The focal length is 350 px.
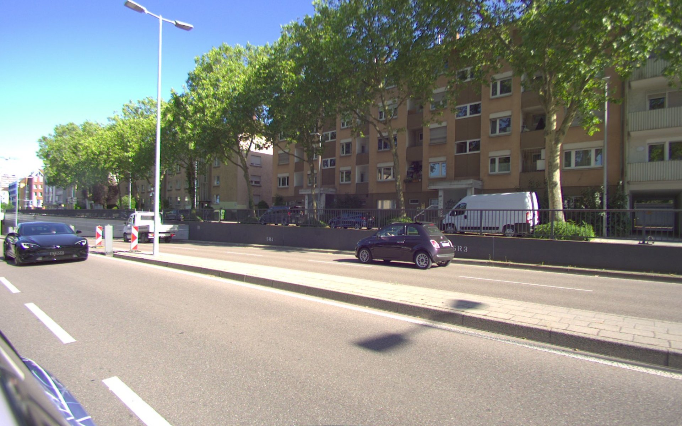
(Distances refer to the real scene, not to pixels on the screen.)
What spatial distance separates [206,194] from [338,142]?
27.3 m

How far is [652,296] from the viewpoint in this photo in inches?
287

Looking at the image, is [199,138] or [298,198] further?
[298,198]

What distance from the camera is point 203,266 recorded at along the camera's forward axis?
31.1ft

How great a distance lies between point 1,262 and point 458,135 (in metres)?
27.8

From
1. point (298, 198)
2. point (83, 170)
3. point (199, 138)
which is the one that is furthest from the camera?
point (83, 170)

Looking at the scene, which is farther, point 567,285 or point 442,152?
point 442,152

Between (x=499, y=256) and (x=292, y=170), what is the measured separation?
30.9 m

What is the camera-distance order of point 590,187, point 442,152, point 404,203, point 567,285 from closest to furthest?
1. point 567,285
2. point 590,187
3. point 404,203
4. point 442,152

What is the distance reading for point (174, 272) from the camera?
9721mm

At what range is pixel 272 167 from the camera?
53515mm

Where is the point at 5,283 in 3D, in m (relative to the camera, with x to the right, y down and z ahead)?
(-7.93, 1.67, 8.52)

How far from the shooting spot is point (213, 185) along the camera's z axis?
53352 millimetres

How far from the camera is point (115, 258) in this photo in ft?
43.9

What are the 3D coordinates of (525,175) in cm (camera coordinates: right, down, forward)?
(1313, -244, 2447)

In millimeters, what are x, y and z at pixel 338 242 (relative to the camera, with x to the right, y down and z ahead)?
(159, 1517, 18047)

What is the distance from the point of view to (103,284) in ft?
26.0

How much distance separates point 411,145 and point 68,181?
6374 centimetres

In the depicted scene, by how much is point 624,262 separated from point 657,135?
572 inches

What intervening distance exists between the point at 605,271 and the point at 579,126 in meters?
15.7

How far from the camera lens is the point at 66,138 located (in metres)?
73.6

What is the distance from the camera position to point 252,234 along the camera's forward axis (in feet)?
75.4

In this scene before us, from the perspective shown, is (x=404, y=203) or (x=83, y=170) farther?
(x=83, y=170)
